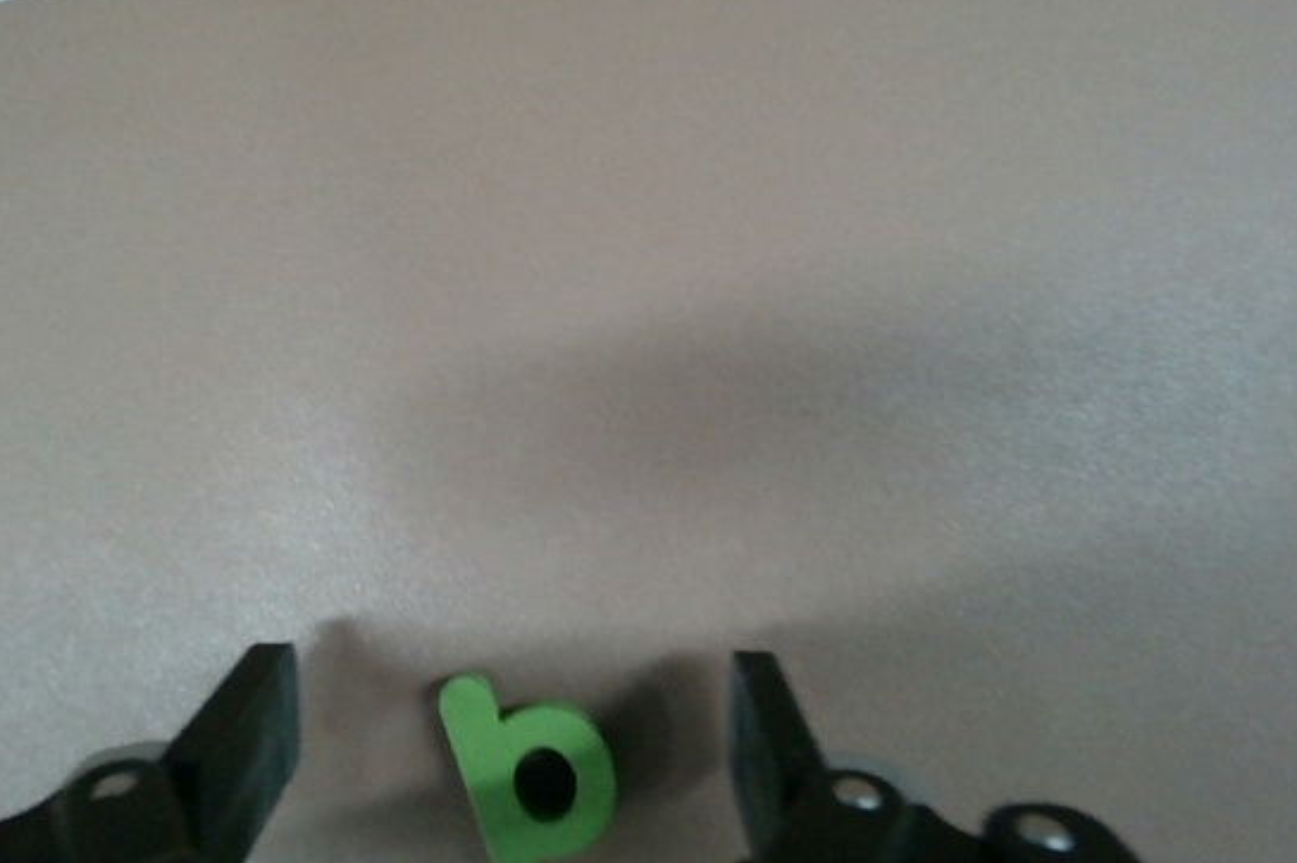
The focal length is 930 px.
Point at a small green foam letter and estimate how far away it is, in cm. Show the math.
Location: (540, 775)
Edge pixels: (463, 783), (598, 736)
Apparent span = √((598 − 463)² + (783 − 736)²) = 143 px
True span ≈ 2.4 cm
Distance from the camera = focal length × true span ÷ apparent span = 930 × 2.4 ÷ 143 = 15.6 cm
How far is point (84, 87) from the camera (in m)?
0.187
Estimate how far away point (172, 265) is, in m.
0.180
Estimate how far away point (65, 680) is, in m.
0.166
